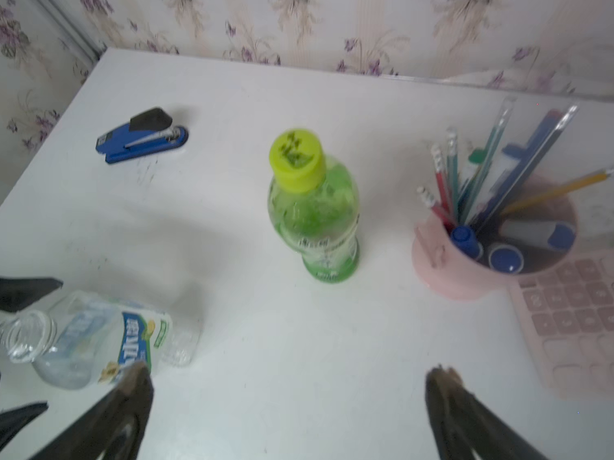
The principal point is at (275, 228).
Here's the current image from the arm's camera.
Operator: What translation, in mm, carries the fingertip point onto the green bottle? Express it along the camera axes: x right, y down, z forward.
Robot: [21, -71, 98]
